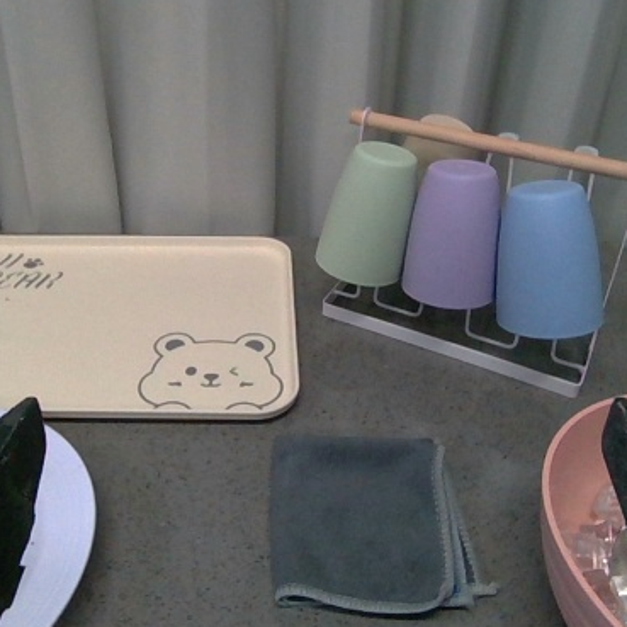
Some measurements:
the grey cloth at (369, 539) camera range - 42.0cm.
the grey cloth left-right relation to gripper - Right.
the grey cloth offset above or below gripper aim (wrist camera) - 29.0cm down.
